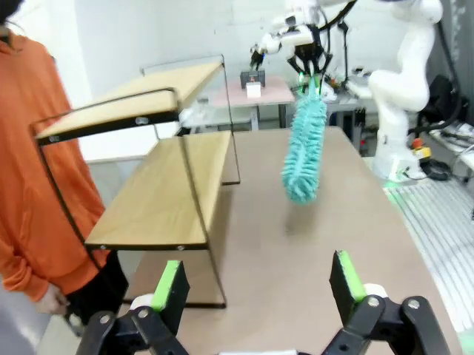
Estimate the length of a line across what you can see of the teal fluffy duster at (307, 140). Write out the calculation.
True size: about 6.9 cm
Edge pixels: (290, 139), (322, 142)
Size in pixels = sqrt((322 - 290)^2 + (142 - 139)^2) = 32 px
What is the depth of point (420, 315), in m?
0.073
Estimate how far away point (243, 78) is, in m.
2.102
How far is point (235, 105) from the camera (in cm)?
188.6
